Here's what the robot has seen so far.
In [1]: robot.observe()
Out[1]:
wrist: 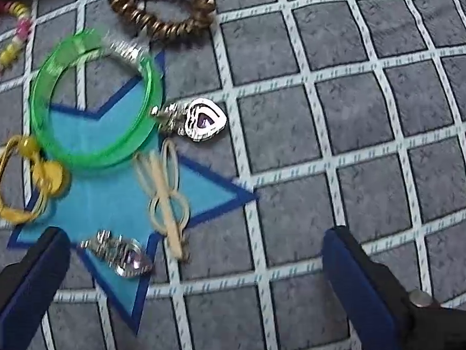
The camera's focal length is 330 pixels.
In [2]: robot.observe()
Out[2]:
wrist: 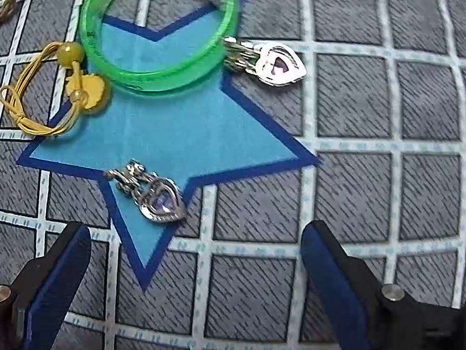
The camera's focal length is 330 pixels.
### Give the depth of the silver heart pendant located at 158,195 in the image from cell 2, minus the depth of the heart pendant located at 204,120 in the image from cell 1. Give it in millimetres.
-22 millimeters

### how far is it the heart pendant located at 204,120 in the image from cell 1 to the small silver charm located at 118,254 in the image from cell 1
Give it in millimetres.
74 millimeters

